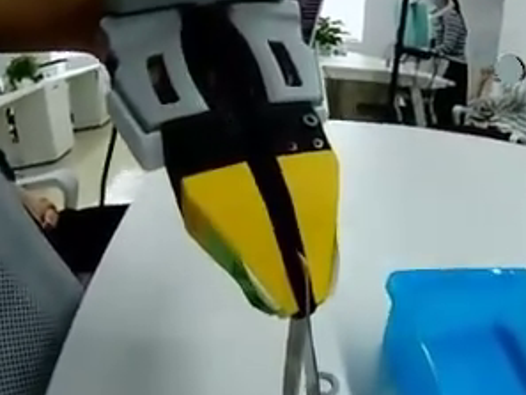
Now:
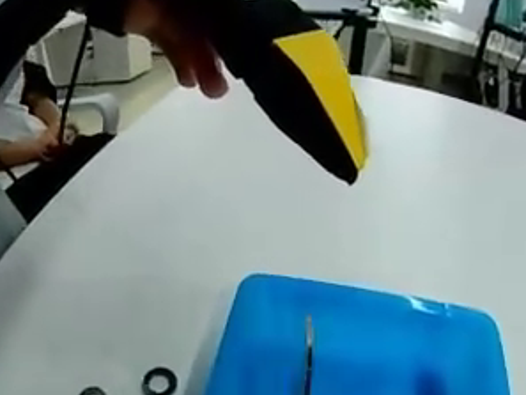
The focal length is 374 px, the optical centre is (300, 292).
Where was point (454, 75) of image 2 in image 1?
[370, 104]
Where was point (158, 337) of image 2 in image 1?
hidden
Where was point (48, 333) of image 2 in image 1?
[183, 377]
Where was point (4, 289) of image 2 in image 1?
[97, 350]
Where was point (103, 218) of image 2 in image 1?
[175, 269]
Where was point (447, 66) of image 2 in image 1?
[362, 97]
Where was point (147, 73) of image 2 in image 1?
[70, 152]
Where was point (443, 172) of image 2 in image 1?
[429, 190]
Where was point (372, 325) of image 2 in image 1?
[468, 295]
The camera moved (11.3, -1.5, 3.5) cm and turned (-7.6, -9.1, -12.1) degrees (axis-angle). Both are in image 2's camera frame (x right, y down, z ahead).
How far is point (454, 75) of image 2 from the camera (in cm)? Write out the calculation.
In image 1: (370, 104)
Lens distortion: too large to triangulate
Depth by eye ≈ 213.0 cm
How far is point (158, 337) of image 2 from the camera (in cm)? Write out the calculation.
In image 1: hidden, so can't triangulate
Depth by eye ≈ 20.1 cm
